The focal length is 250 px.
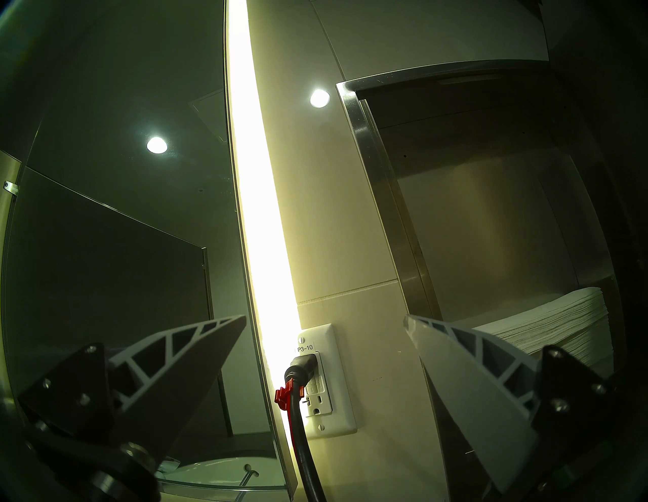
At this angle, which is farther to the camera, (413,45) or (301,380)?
(413,45)

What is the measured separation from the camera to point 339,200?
1.025 ft

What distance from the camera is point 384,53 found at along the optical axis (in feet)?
1.195

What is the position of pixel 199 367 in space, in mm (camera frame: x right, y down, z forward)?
(-43, 40, 80)

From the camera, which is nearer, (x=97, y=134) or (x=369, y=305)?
(x=369, y=305)

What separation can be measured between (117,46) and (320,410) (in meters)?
2.108

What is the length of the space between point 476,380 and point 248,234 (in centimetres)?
26.5

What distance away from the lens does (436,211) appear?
0.293 meters

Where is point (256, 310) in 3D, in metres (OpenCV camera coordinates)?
(-0.074, 0.065, 0.269)

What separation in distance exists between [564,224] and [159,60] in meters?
1.923

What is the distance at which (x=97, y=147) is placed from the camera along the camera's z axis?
4.358 feet

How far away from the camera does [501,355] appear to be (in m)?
0.071

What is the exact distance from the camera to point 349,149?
1.073ft

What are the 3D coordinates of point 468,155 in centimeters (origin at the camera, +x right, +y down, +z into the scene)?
(19.3, -12.9, 30.6)

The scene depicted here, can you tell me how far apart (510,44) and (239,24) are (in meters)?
0.534

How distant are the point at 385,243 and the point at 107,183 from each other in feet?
6.358

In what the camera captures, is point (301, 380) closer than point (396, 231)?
Yes

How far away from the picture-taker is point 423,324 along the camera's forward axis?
0.328 feet

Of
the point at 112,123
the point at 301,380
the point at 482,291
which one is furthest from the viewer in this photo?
the point at 112,123

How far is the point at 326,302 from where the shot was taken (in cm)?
28.6

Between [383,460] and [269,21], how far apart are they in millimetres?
740

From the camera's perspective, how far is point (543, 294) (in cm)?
25.7

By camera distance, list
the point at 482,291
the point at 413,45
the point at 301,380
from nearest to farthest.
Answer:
the point at 301,380 → the point at 482,291 → the point at 413,45
